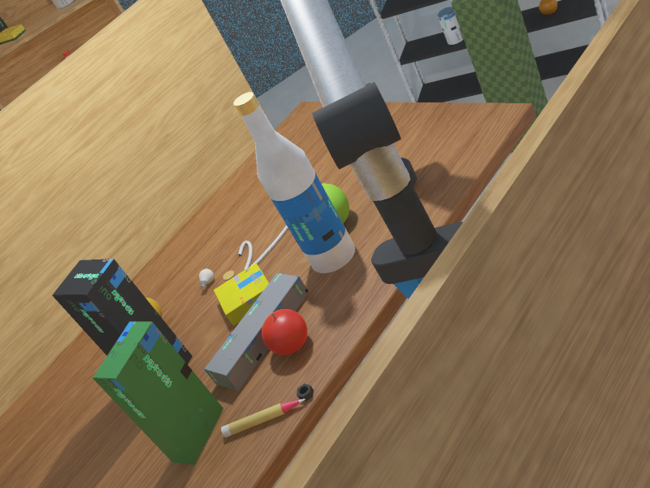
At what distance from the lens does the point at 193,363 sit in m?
1.148

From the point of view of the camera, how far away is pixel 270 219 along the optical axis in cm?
135.8

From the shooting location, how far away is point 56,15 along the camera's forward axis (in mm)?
2681

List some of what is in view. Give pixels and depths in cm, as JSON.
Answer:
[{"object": "bulb", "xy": [205, 278], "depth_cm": 127.2}, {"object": "marker", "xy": [258, 418], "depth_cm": 98.9}]

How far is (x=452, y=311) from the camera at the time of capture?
601 mm

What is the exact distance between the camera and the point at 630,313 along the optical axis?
0.866 m

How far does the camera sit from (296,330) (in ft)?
3.414

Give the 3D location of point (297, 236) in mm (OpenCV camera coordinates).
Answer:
(-41, -12, 1137)

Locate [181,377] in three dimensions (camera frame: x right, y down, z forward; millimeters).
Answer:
(-185, 173, 982)

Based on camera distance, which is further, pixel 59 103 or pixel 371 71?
pixel 371 71

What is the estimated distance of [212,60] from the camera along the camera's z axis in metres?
1.669

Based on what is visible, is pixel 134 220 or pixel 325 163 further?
pixel 134 220

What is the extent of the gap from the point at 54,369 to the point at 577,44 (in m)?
2.281

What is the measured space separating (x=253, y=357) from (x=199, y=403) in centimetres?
10.8

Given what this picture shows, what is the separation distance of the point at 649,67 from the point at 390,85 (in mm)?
2442

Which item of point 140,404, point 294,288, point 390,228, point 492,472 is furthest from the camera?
point 294,288

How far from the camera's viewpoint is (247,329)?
43.10 inches

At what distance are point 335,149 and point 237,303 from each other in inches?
21.30
